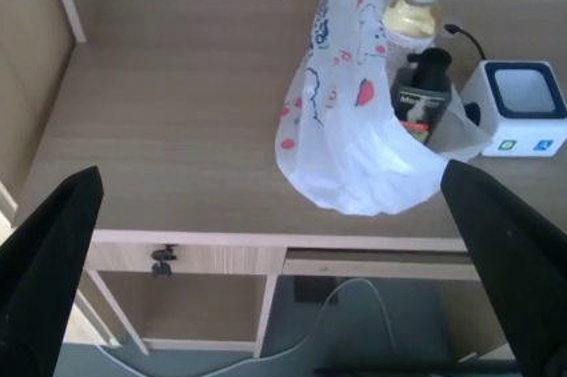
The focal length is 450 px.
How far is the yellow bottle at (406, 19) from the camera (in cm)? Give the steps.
Real size ≈ 5.9 cm
Endpoints: (388, 7), (433, 37)
Size in pixels = √((433 − 388)² + (37 − 7)²) = 54 px
Distance from the camera = focal length × real size ÷ size in pixels = 450 × 5.9 ÷ 54 = 49.2 cm
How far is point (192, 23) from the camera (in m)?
0.702
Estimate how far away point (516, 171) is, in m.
0.540
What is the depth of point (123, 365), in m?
1.088
